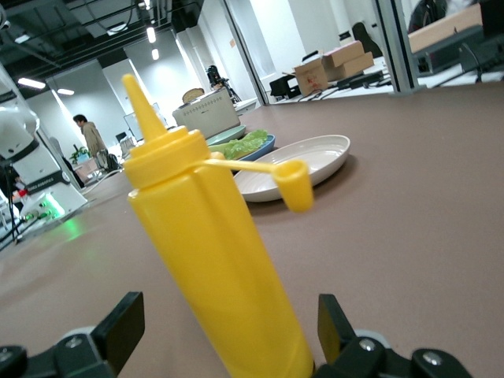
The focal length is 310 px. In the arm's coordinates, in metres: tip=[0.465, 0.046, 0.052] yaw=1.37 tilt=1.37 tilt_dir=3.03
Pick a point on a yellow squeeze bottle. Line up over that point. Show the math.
Yellow squeeze bottle: pixel (186, 200)
Going straight down, the gripper lands at: (275, 372)
Gap right in the picture ≈ 0.014 m, after correcting for the viewing angle (in raw pixels, the point is left of the landing spot)
Gap up in the picture ≈ -0.025 m, after correcting for the viewing angle (in raw pixels, the point is above the landing spot)
Picture right, in the arm's axes = (cos(yaw), sin(yaw)) = (cos(1.37), sin(1.37)) = (0.199, 0.980)
Picture up, in the arm's axes = (-sin(yaw), cos(yaw)) = (-0.980, 0.199)
Move = gap right × picture right + gap up × picture up = 0.014 × (0.199, 0.980) + (-0.025) × (-0.980, 0.199) = (0.027, 0.009) m
Goal = tip + move = (0.465, 0.046) + (0.027, 0.009) = (0.492, 0.055) m
Length of the move = √(0.027² + 0.009²) = 0.028 m
Lined up already (within 0.02 m)? 0.028 ≥ 0.02, so no
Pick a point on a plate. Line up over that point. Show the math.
Plate: pixel (324, 153)
Going straight down, the gripper lands at: (275, 372)
Gap right in the picture ≈ 0.121 m
Gap up in the picture ≈ 0.352 m
Picture right, in the arm's axes = (cos(yaw), sin(yaw)) = (cos(1.37), sin(1.37)) = (0.199, 0.980)
Picture up, in the arm's axes = (-sin(yaw), cos(yaw)) = (-0.980, 0.199)
Move = gap right × picture right + gap up × picture up = 0.121 × (0.199, 0.980) + 0.352 × (-0.980, 0.199) = (-0.321, 0.189) m
Goal = tip + move = (0.465, 0.046) + (-0.321, 0.189) = (0.144, 0.235) m
Length of the move = √((-0.321)² + 0.189²) = 0.373 m
Lined up already (within 0.02 m)? 0.373 ≥ 0.02, so no
